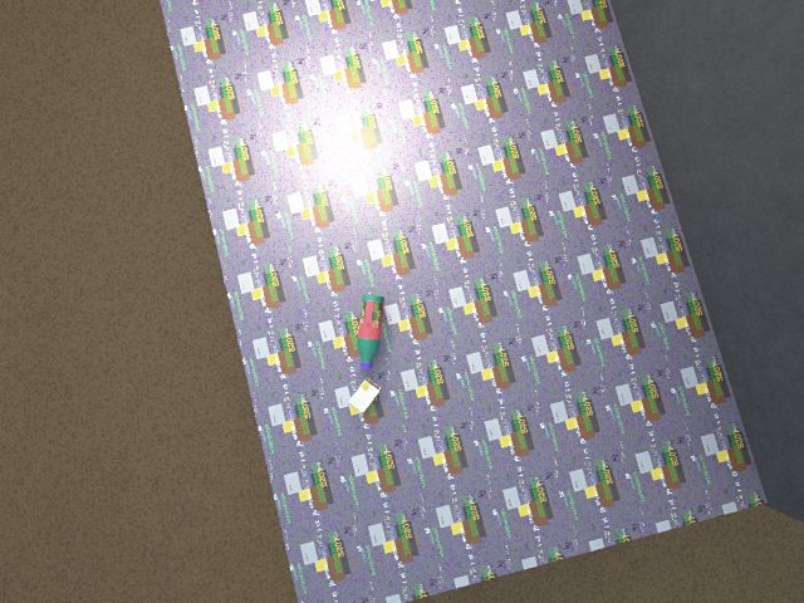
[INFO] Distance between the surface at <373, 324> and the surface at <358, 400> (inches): 7.5
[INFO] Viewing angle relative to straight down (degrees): 5
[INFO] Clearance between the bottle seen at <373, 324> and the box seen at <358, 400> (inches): 1.0
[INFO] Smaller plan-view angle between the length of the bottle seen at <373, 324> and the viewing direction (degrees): 2
